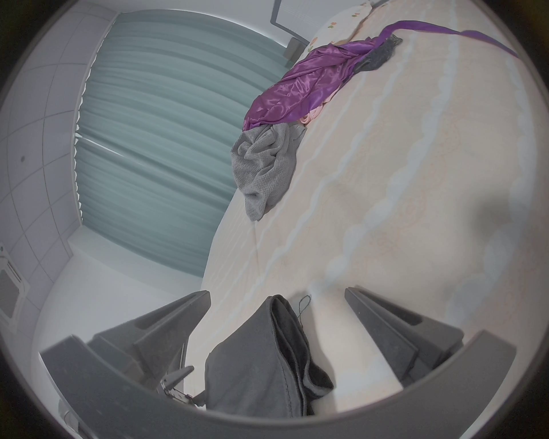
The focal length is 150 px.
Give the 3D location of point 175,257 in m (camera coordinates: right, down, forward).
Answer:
(-1.595, 0.607, 2.077)

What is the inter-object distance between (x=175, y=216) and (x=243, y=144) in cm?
184.8

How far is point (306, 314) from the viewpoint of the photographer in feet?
0.373

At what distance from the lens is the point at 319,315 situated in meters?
0.103

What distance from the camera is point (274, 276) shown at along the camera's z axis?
0.606 feet

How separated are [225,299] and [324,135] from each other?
1.345 feet

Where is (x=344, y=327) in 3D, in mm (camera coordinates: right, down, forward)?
(47, 72, 80)

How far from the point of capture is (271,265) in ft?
0.660

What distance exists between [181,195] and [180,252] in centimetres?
100.2

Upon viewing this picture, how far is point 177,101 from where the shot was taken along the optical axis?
0.994 m

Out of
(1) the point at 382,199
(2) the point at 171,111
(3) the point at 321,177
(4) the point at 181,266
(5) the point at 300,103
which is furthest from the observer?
(4) the point at 181,266

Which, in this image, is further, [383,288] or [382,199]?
[382,199]

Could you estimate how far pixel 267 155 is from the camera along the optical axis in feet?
0.833

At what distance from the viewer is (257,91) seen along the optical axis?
3.576 ft

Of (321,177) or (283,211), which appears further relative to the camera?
(283,211)

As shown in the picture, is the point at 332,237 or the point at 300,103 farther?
the point at 300,103

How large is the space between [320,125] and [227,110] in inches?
52.62

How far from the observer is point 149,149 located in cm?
117.8

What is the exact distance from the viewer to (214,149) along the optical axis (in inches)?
52.29

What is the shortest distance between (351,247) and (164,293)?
2.734 meters

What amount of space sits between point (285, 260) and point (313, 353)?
0.342ft

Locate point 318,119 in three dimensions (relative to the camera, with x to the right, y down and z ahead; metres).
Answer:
(0.089, -0.199, 0.255)

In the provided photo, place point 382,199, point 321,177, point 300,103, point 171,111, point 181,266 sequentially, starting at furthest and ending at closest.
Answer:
1. point 181,266
2. point 171,111
3. point 300,103
4. point 321,177
5. point 382,199
